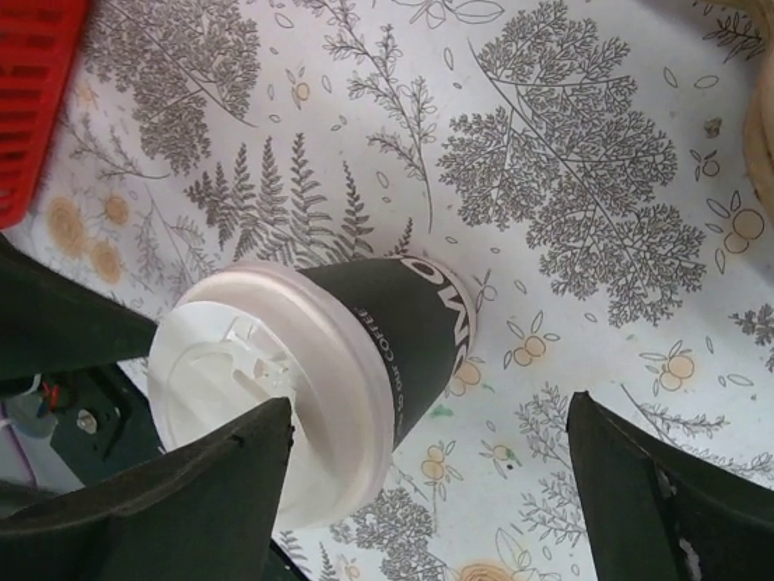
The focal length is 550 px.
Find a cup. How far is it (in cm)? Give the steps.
Pixel: (360, 340)
Endpoints: (193, 287), (409, 429)
Size in pixels = sqrt((409 - 193)^2 + (429 - 287)^2) = 258 px
Actual size: about 8.2 cm
Depth = focal length * actual size / size in pixels = 550 * 8.2 / 258 = 17.5 cm
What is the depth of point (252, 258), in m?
0.30
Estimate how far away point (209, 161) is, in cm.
29.8
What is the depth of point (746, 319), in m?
0.21
